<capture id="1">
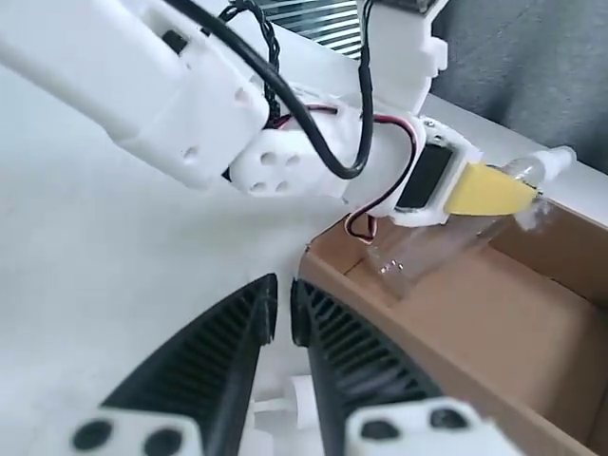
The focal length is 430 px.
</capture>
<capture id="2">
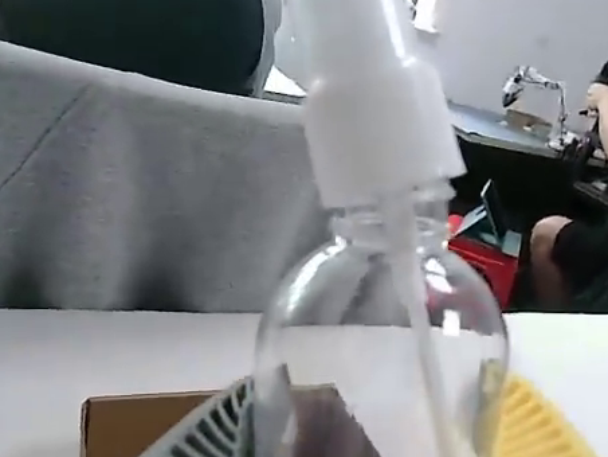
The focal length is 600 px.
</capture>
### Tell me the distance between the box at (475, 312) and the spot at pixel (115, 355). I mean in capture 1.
around 21.2 cm

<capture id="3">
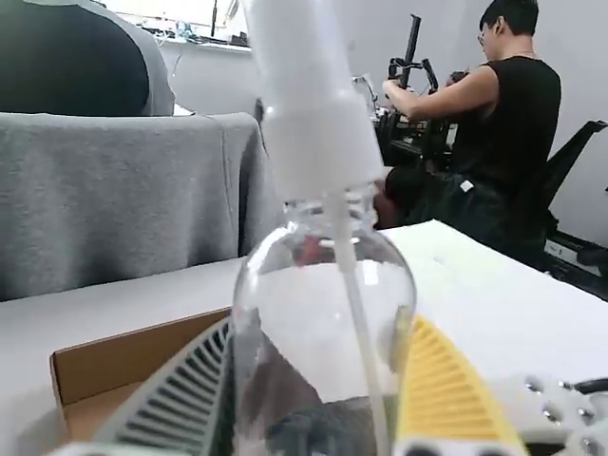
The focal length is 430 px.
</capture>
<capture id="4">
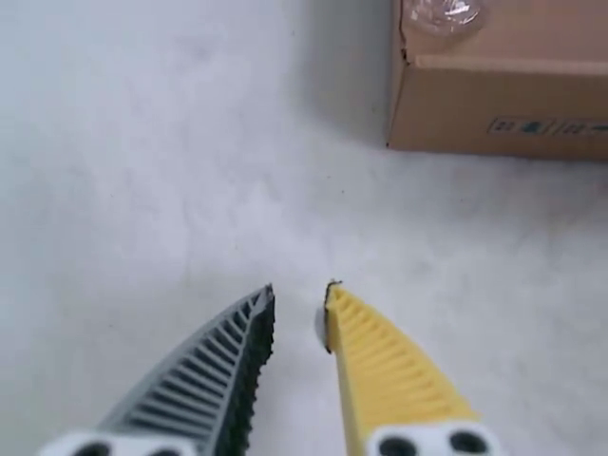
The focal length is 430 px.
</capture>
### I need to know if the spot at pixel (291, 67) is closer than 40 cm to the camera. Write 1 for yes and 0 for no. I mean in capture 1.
0

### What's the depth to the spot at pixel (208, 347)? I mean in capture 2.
around 49.6 cm

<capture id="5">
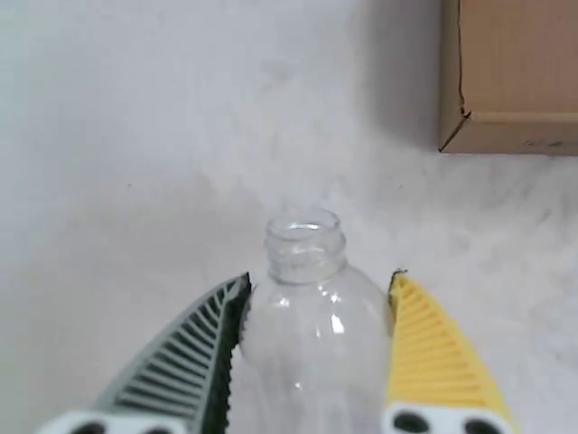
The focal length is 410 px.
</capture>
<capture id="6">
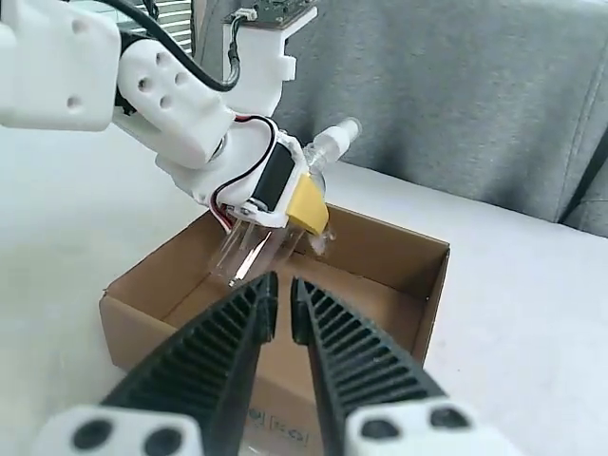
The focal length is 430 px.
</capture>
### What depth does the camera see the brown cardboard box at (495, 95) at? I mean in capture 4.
around 13.8 cm

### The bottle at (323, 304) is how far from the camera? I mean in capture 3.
around 9.0 cm

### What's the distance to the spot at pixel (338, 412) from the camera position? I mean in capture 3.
around 9.3 cm

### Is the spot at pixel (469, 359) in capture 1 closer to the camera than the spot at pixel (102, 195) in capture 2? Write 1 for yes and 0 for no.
1

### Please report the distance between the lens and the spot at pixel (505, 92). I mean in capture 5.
around 15.7 cm

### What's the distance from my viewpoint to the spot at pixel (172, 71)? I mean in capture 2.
around 70.0 cm

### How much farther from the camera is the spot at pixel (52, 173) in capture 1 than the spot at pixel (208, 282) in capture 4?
16.7 cm

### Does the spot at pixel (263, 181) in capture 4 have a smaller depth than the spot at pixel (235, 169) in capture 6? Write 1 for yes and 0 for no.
1

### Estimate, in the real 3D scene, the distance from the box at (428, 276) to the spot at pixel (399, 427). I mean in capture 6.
around 24.4 cm

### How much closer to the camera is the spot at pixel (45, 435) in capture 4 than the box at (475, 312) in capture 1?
12.1 cm

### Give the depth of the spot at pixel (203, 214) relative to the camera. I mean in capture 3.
around 56.1 cm

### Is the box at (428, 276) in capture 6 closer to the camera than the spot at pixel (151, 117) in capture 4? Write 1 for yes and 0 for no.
0

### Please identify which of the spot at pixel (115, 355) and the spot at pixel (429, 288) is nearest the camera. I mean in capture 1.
the spot at pixel (115, 355)

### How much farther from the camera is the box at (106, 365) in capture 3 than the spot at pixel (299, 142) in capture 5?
14.5 cm

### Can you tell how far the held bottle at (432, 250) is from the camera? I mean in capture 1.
around 30.3 cm

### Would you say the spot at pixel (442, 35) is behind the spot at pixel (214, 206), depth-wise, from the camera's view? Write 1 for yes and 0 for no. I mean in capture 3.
1

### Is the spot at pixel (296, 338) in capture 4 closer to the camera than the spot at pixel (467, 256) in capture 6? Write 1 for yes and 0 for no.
1

